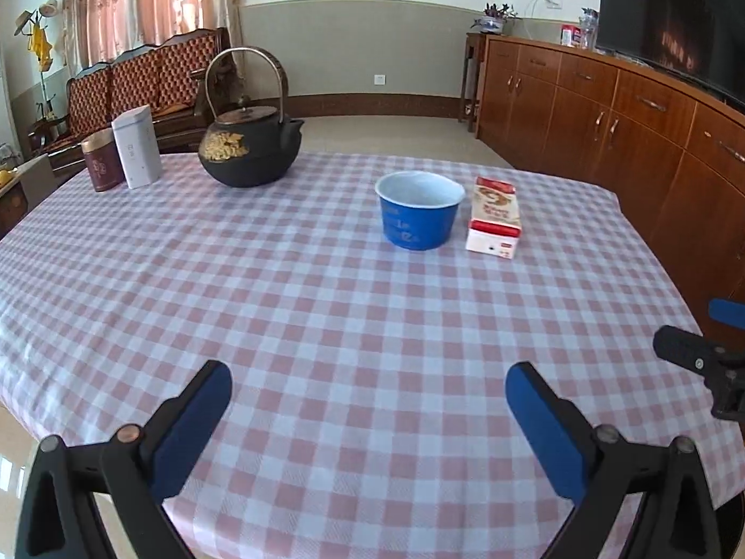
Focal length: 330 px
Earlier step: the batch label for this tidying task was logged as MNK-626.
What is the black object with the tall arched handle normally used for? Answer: Boiling water or making tea.
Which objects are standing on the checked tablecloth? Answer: A dark red canister, a white container, a black kettle, a blue bowl and a red-and-white carton are on it.
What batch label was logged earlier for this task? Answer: MNK-626
camera to the pink-and-white checked worktop at (x=322, y=334) distance pls Answer: 23.6 centimeters
Quick check: width of the blue paper bowl at (x=419, y=217)? Answer: 7.5 centimeters
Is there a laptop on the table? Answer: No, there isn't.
